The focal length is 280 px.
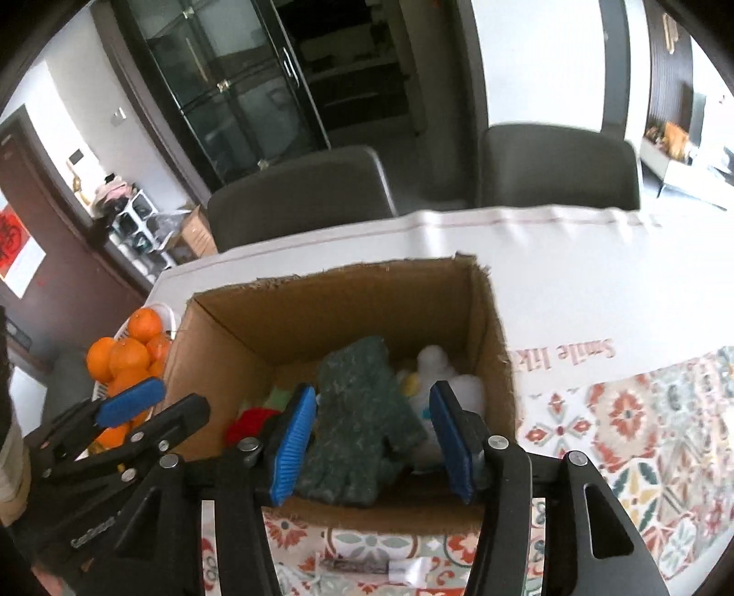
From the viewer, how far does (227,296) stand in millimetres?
208

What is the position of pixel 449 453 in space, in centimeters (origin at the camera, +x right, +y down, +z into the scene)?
(2.7, 4.8, 8.7)

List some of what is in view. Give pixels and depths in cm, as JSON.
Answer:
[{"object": "cardboard box", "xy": [491, 349], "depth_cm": 14.7}, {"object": "bench", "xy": [597, 284], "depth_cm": 28.3}, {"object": "knitted glove", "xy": [363, 413], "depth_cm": 18.3}, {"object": "plush toy", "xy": [440, 371], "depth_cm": 21.7}]

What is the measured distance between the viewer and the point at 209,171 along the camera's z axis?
4.079 feet

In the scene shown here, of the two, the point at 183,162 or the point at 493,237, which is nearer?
the point at 493,237

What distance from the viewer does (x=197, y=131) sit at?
103.3cm

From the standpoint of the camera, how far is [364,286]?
18.8cm

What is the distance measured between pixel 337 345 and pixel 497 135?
0.42 m

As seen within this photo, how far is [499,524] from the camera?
1.81 inches

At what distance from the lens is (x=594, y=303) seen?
271 mm

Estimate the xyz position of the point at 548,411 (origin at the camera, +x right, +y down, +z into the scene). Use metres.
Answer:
(0.175, 0.095, 0.228)

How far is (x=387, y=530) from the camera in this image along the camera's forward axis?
9.6 centimetres

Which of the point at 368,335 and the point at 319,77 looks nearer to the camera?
the point at 368,335

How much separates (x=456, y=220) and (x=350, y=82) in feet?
9.17

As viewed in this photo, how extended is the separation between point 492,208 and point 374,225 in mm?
194

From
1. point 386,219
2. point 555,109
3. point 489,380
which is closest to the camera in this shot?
point 489,380

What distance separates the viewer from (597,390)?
0.722 ft

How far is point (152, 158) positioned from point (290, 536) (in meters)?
1.75
